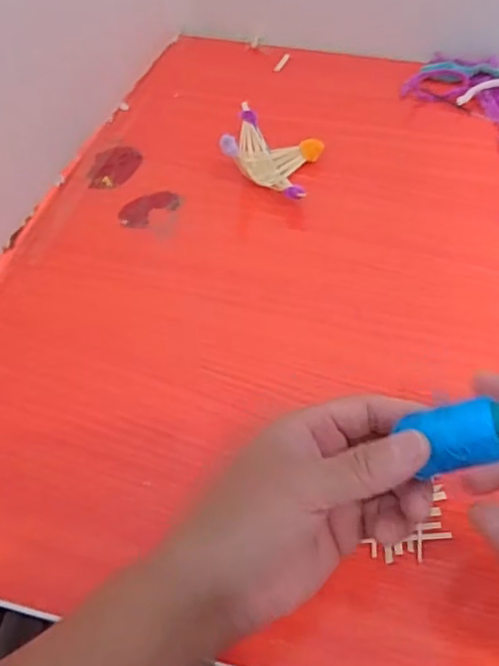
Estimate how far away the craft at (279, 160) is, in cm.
54.9
